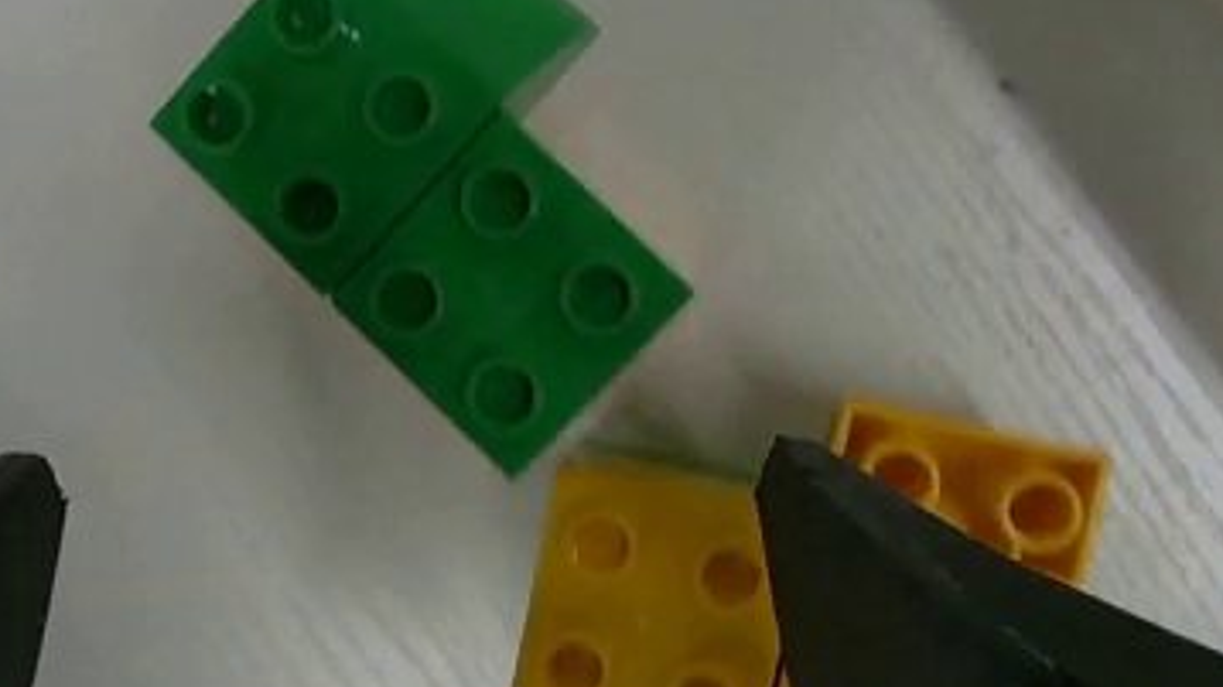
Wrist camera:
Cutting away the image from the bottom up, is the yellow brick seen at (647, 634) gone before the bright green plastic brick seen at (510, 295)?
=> yes
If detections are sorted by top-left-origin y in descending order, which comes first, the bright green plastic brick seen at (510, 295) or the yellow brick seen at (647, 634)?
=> the yellow brick
